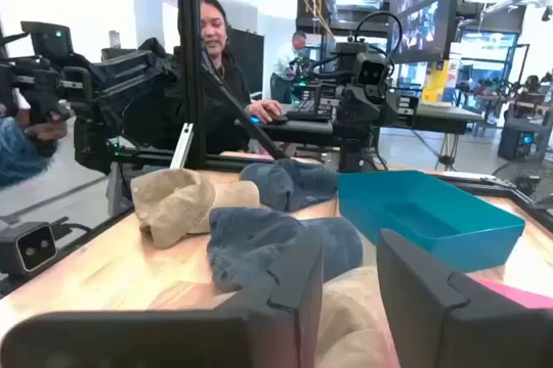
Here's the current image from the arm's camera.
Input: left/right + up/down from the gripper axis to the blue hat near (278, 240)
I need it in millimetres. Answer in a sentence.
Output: The alignment correction needed for the blue hat near (278, 240) in the end effector's frame is 68 mm left and 156 mm down.
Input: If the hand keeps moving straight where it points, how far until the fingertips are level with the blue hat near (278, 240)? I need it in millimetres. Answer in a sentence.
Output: Along the tool axis, the blue hat near (278, 240) sits beyond the tool tip by 271 mm.
